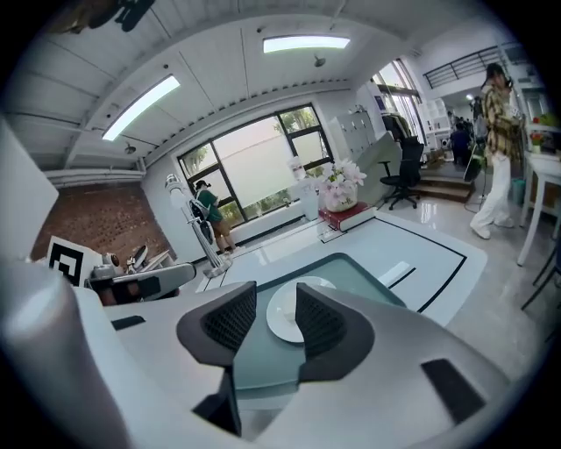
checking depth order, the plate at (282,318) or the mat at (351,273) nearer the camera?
plate
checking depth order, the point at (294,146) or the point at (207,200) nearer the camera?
point at (207,200)
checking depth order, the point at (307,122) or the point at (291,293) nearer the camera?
point at (291,293)
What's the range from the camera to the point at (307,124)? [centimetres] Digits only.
278
